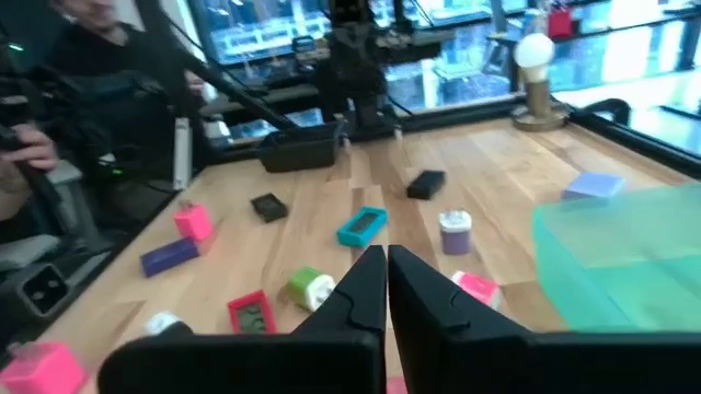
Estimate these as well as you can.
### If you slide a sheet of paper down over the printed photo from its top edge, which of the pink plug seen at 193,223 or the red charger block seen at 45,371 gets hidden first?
the pink plug

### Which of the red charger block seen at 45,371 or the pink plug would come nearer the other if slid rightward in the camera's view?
the red charger block

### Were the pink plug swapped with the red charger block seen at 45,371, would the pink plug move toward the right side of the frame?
no

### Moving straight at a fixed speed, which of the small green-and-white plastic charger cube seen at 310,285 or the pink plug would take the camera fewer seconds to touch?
the small green-and-white plastic charger cube

